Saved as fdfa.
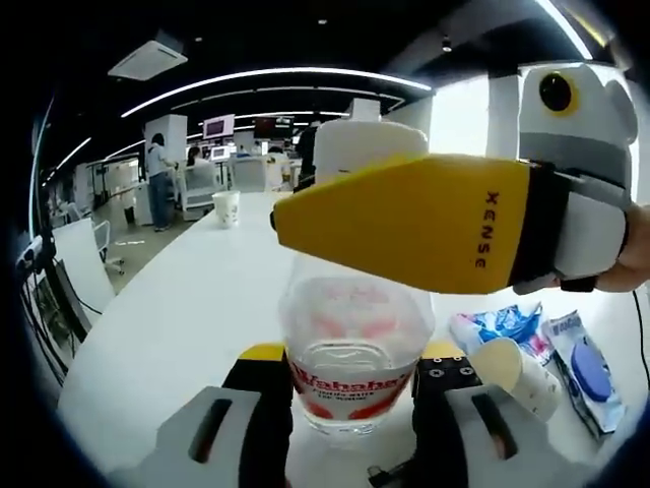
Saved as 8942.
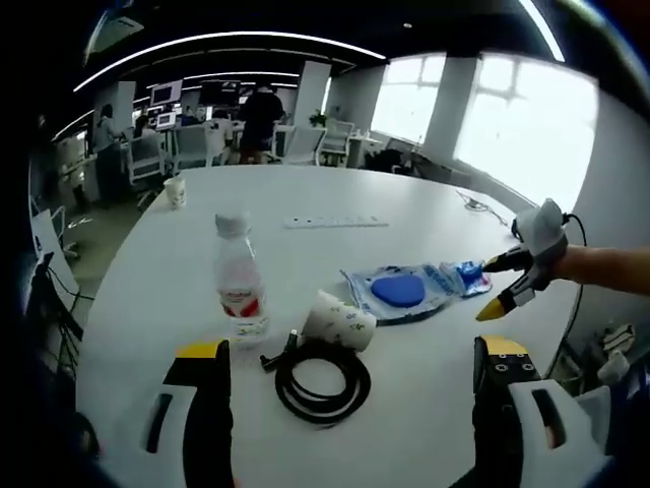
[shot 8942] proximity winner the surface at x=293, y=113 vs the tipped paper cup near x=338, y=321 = tipped paper cup near x=338, y=321
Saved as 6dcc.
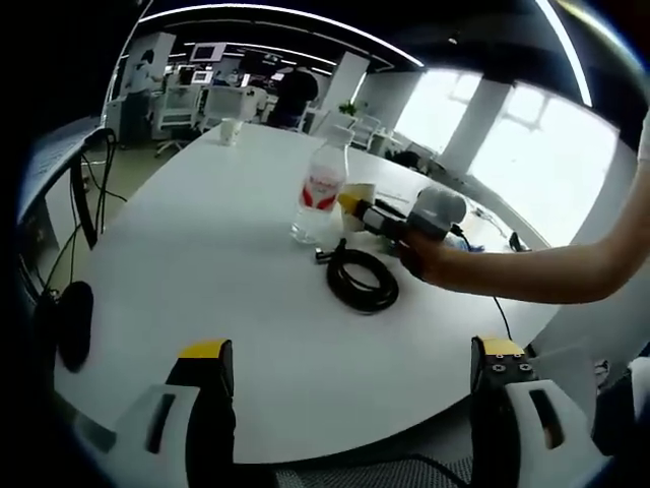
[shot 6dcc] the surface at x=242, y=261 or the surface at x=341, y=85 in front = surface at x=242, y=261
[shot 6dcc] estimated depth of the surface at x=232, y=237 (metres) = 0.28
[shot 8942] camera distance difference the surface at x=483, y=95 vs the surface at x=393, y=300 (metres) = 1.43
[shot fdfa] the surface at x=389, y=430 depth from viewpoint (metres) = 0.12
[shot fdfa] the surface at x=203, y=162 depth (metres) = 1.95
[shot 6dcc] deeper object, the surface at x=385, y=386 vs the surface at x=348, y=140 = surface at x=348, y=140
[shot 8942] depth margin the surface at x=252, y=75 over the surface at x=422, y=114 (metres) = 1.17
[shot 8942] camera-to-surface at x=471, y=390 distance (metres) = 0.23
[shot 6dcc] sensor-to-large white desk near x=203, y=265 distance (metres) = 0.22
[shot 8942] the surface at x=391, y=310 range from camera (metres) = 0.34
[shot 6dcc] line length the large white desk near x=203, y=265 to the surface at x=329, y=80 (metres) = 6.25
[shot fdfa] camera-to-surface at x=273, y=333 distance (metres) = 0.20
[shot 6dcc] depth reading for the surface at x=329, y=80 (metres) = 4.46
